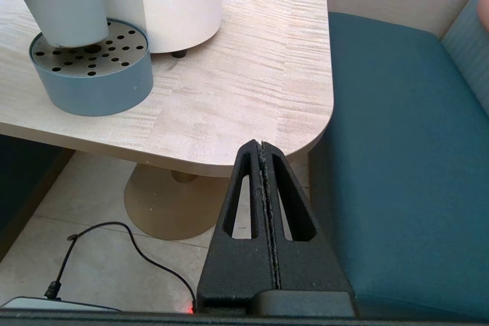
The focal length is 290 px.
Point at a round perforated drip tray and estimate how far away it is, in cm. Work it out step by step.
Position in the image: (97, 60)
Opposite edges: (35, 63), (146, 40)
Span in the image = √((146 − 35)² + (63 − 40)²) = 113 px
True span ≈ 11.3 cm
Distance = focal length × true span / span in the image = 290 × 11.3 / 113 = 29.0 cm
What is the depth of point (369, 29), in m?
1.151
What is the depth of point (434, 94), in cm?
90.0
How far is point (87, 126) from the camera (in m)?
0.302
